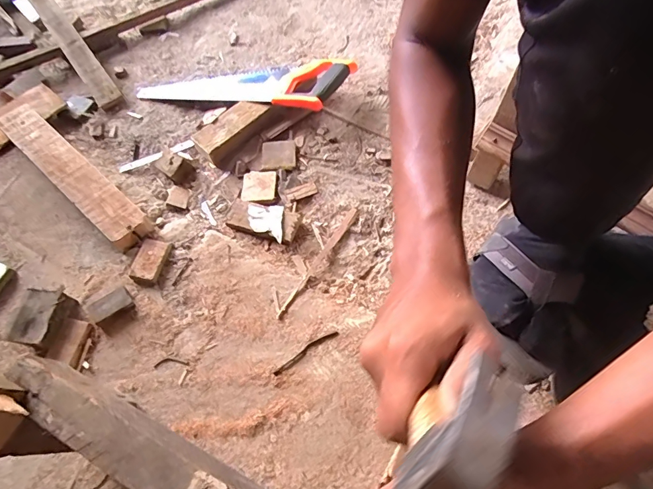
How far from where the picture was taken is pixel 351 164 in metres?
0.718

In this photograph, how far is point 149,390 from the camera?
54.0 cm

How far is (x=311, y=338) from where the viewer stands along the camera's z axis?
0.554 meters

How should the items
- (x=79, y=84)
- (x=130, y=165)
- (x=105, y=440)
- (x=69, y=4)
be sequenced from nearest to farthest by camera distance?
(x=105, y=440), (x=130, y=165), (x=79, y=84), (x=69, y=4)

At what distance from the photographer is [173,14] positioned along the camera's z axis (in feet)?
3.074

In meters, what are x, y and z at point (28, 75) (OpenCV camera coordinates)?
(-0.624, -0.353, 0.853)

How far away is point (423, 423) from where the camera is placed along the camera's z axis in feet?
0.642

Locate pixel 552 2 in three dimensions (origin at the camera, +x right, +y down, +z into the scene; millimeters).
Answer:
(97, -104, 175)

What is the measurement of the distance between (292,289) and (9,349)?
40.9 cm

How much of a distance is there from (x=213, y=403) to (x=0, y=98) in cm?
77.3

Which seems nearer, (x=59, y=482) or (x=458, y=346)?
(x=458, y=346)

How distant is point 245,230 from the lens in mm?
656

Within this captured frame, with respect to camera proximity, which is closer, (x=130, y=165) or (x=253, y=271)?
(x=253, y=271)

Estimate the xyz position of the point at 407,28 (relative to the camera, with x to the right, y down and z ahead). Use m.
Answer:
(0.072, -0.191, 0.358)

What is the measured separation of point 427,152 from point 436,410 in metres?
0.201

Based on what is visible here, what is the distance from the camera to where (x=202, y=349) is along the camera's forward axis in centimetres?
56.1

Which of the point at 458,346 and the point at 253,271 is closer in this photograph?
the point at 458,346

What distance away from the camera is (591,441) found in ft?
0.853

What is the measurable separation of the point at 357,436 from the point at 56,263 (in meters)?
0.519

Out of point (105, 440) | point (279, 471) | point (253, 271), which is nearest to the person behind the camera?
point (105, 440)

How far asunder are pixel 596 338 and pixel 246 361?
0.431 metres

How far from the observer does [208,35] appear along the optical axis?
2.997 ft

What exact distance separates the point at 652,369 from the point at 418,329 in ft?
0.528
